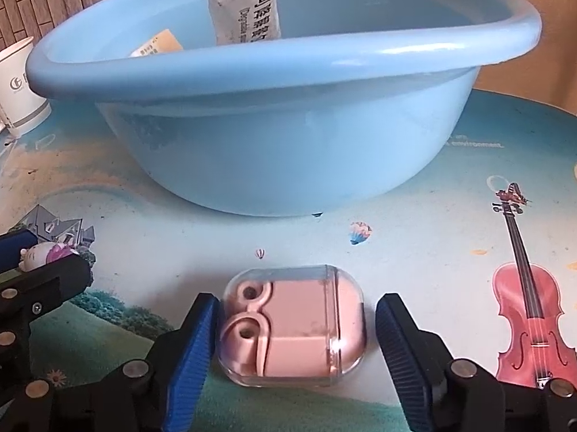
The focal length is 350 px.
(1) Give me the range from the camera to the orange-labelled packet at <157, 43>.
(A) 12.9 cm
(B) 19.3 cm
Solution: (B) 19.3 cm
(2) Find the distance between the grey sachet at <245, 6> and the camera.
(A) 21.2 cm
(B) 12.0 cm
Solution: (B) 12.0 cm
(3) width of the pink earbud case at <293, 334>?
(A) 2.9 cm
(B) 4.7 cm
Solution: (B) 4.7 cm
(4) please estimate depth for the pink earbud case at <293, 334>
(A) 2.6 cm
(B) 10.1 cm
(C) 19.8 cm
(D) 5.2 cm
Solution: (B) 10.1 cm
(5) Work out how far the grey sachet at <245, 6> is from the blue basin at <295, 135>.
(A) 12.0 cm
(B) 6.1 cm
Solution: (B) 6.1 cm
